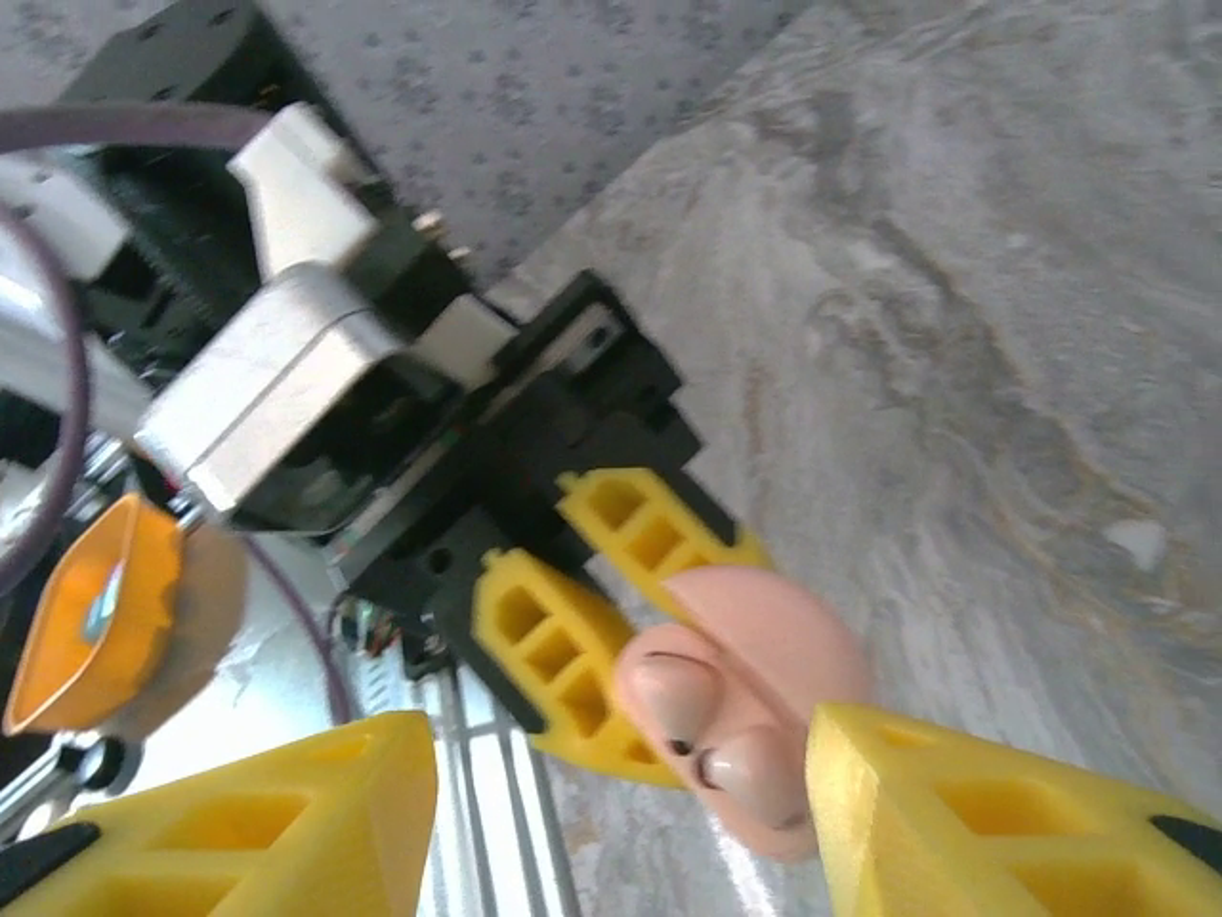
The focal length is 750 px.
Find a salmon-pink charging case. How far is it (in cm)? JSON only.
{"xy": [718, 692], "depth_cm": 13.4}
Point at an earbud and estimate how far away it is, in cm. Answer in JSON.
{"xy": [676, 688], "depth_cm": 13.3}
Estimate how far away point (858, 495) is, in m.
0.37
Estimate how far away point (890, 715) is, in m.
0.09
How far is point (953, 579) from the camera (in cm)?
32.3
